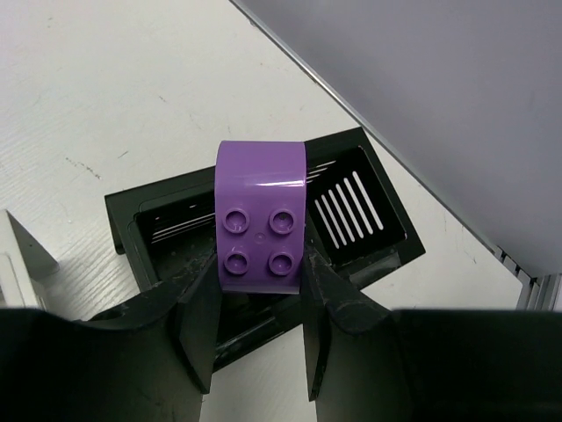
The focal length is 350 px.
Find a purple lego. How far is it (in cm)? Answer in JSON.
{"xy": [260, 176], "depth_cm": 11.9}
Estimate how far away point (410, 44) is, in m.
0.40
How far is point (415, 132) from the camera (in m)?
0.47
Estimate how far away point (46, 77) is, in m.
0.32
